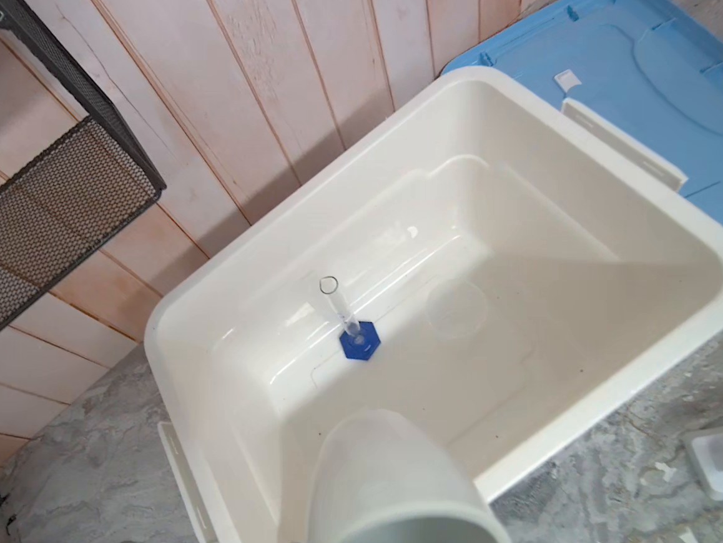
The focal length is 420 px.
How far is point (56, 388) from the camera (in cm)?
52.1
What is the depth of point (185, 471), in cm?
30.3
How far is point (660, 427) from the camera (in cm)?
34.7
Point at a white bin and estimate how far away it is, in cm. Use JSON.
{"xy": [504, 196], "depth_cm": 36.1}
